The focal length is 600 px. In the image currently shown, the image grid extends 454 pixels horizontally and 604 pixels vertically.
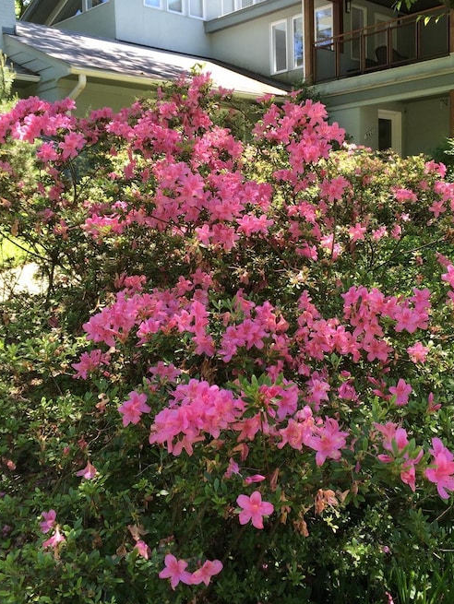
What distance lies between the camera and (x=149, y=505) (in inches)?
84.0

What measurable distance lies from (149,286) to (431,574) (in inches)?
65.6

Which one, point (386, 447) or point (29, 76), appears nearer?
point (386, 447)

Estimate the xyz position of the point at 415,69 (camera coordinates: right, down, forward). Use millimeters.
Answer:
(4244, -5229, 13085)

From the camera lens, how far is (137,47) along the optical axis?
52.0 feet

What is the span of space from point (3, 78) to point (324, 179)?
8808 millimetres

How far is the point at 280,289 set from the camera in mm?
2788

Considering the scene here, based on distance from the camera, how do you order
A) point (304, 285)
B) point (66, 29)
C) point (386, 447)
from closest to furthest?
point (386, 447), point (304, 285), point (66, 29)

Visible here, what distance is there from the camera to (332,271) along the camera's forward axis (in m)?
2.74

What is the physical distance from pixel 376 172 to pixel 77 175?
1.77m

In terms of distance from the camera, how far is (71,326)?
3012 millimetres

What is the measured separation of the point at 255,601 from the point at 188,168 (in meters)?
1.70

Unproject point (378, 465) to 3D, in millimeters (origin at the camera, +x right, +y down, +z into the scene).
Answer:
(407, 436, 1619)

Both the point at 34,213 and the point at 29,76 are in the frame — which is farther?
the point at 29,76

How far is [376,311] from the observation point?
2095 mm

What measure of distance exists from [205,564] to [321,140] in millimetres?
1906

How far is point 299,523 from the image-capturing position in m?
1.74

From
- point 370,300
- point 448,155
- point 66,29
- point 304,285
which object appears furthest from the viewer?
point 66,29

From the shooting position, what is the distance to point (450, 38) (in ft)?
41.2

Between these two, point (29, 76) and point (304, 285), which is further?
point (29, 76)

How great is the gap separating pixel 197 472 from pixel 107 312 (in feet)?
2.25

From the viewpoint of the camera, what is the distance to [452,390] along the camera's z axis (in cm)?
225

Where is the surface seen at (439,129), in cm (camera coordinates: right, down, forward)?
(575, -467, 1580)
